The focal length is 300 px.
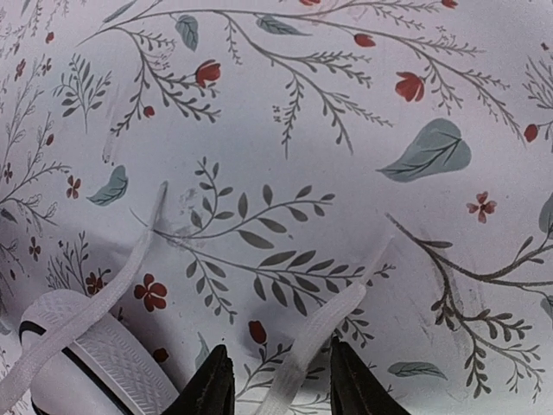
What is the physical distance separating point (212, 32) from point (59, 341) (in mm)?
137

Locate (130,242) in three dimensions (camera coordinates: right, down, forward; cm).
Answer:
(-6.3, 1.6, 11.5)

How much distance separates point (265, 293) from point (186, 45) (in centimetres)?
10.7

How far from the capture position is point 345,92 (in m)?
0.10

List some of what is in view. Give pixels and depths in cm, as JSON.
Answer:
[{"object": "white toe cap", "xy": [96, 368], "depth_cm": 8.1}]

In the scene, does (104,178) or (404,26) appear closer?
(404,26)

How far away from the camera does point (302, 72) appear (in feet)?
0.33

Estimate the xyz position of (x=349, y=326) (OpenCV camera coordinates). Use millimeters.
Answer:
(25, 42, 95)

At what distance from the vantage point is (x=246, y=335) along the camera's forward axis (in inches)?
4.06

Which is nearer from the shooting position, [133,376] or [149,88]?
[133,376]

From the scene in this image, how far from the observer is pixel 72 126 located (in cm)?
12.5

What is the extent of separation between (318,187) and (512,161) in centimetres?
7.4

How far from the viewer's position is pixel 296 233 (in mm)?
100

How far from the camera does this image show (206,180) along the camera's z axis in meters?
0.11

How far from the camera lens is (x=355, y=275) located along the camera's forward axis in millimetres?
95

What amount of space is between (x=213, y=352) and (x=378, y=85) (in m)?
0.10

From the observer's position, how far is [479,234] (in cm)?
8.6

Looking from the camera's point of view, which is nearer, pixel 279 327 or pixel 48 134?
pixel 279 327
